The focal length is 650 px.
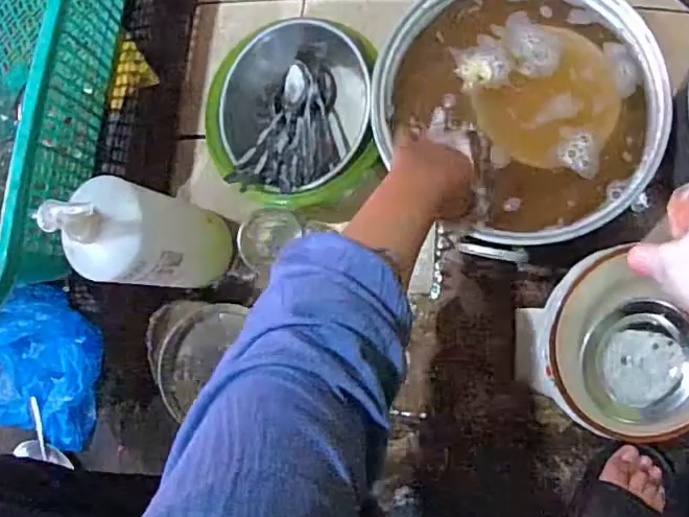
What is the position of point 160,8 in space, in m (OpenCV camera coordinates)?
(-0.263, -0.330, 0.806)

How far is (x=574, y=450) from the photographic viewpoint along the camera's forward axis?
68.5 cm

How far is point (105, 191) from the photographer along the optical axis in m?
0.62

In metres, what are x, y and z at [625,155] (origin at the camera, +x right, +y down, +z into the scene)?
(0.278, -0.103, 0.593)

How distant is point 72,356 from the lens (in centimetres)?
72.3

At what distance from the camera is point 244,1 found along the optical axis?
2.841 feet

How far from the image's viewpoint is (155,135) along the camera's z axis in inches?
31.59

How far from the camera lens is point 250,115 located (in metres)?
0.76

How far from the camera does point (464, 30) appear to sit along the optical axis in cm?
63.6

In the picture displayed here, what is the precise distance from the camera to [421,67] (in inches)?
25.43

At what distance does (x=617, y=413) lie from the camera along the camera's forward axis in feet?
1.99

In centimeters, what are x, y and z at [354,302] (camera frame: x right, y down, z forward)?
(0.6, 2.7, 39.1)
